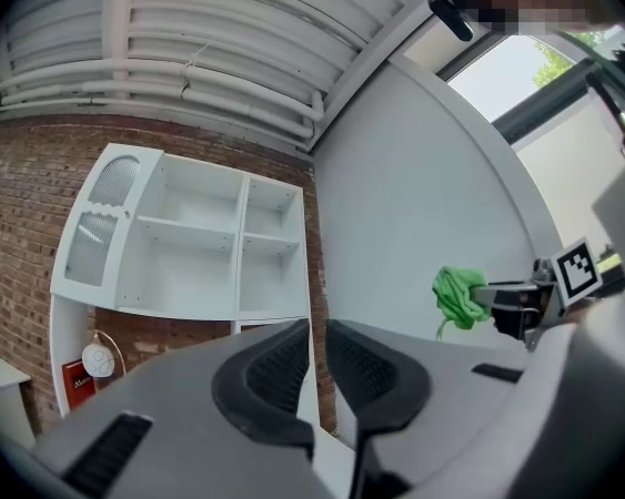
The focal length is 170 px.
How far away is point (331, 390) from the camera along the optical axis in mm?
912

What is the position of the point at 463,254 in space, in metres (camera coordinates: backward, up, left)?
(-0.493, -0.028, -0.555)

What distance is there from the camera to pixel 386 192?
2.651 ft

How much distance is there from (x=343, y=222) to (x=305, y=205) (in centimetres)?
37.1

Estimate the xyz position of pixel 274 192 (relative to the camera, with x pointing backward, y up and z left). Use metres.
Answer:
(-0.866, 0.309, 0.206)

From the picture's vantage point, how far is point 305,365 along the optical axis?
0.11 meters

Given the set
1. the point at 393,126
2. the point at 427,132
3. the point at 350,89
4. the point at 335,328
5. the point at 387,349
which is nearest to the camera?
the point at 387,349

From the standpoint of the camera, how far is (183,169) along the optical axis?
24.66 inches

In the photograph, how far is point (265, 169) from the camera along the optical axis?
119.5 centimetres

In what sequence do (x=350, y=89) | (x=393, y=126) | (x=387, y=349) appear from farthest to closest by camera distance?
(x=350, y=89) > (x=393, y=126) > (x=387, y=349)

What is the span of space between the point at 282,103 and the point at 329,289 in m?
1.31

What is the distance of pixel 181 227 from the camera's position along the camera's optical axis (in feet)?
1.76

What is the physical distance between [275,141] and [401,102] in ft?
3.50

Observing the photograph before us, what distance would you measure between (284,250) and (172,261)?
55.1 centimetres

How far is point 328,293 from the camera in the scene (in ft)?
3.71

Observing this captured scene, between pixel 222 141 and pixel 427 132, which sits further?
pixel 222 141

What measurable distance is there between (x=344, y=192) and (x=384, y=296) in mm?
712

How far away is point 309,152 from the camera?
1533 mm

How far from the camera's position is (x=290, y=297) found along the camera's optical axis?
81.9 centimetres

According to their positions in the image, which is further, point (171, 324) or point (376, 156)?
point (376, 156)

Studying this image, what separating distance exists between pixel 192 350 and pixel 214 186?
92.6 centimetres

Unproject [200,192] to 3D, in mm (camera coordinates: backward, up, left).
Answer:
(-795, 306, 619)
